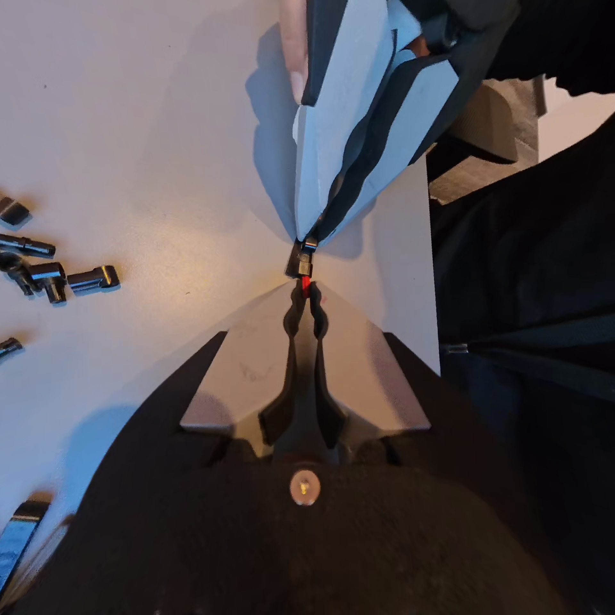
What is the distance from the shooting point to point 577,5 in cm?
21.0

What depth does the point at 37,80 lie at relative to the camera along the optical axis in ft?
0.360

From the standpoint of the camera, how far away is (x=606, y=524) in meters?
0.152

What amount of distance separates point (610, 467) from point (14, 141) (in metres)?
0.335

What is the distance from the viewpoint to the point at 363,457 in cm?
5.8

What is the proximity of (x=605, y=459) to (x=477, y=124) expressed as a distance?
0.368 m

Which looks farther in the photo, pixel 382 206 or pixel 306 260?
pixel 382 206

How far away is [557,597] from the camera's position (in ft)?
0.132

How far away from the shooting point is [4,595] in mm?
87

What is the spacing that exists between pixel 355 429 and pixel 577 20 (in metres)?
0.379

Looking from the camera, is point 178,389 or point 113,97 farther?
point 113,97

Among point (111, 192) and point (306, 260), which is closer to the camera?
point (111, 192)

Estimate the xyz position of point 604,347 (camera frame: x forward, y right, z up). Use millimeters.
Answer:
(154, 177, -24)

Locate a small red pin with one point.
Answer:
(305,285)

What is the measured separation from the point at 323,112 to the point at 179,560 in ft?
0.479

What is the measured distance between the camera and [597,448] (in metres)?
0.153

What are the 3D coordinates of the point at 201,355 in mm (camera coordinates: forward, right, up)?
(85, -35, -16)

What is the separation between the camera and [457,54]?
0.115 meters

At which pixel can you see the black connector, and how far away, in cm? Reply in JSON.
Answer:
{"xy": [302, 263], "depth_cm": 15.5}
